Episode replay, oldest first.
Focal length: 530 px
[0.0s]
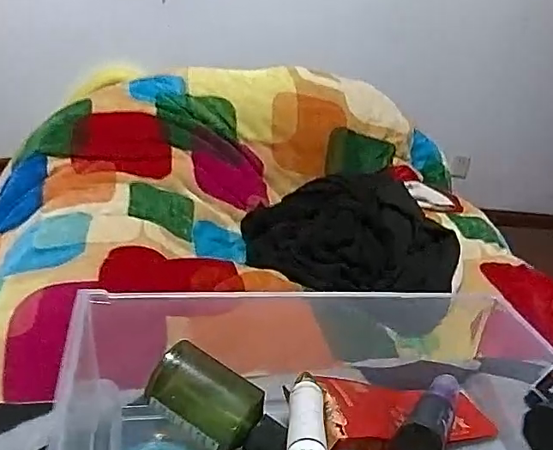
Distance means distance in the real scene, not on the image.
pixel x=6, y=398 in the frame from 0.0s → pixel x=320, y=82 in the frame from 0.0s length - 0.76 meters
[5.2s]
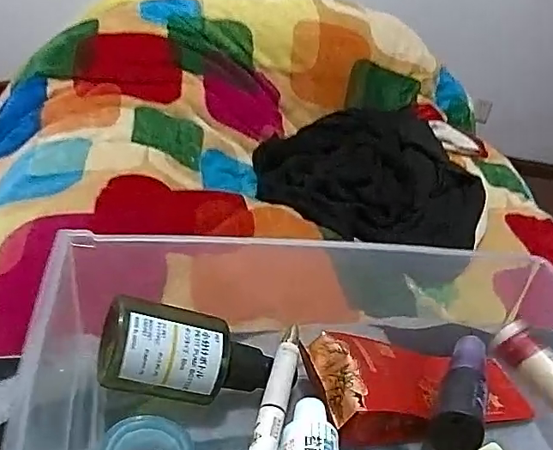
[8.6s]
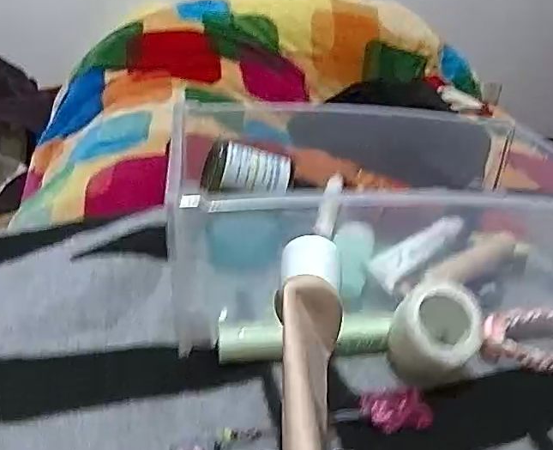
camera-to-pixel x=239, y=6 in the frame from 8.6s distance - 0.96 meters
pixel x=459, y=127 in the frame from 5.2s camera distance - 0.99 meters
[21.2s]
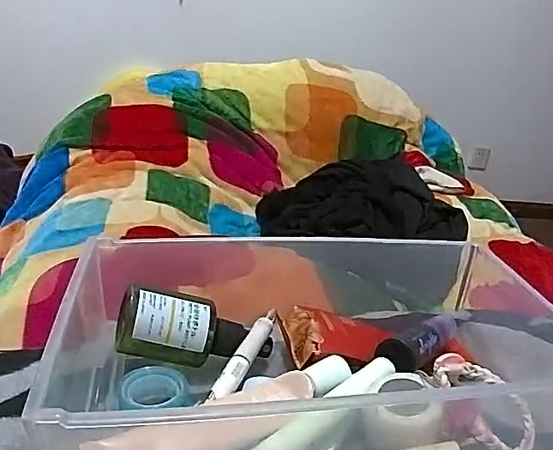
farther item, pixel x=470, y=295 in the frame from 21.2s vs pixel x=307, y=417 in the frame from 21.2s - Pixel x=470, y=295 in the frame from 21.2s
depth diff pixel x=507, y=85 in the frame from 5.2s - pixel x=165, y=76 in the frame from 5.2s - 1.19 meters
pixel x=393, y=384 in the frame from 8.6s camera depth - 0.22 meters
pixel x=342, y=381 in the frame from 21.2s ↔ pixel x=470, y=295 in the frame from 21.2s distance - 0.13 meters
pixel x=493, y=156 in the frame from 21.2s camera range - 2.09 meters
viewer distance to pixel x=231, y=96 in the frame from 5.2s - 0.77 meters
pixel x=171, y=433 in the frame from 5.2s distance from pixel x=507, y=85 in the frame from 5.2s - 2.08 meters
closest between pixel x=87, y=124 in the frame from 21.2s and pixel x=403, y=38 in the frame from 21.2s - Pixel x=87, y=124 in the frame from 21.2s
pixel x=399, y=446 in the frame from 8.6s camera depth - 0.18 meters
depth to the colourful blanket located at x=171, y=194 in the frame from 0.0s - 0.76 meters
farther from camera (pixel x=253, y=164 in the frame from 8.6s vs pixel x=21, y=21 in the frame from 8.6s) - Pixel x=21, y=21 in the frame from 8.6s
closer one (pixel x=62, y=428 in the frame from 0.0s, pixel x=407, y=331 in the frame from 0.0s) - Pixel x=62, y=428 in the frame from 0.0s
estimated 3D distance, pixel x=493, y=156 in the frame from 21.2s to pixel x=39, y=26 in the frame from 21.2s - 1.79 meters
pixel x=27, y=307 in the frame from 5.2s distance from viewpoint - 0.37 meters
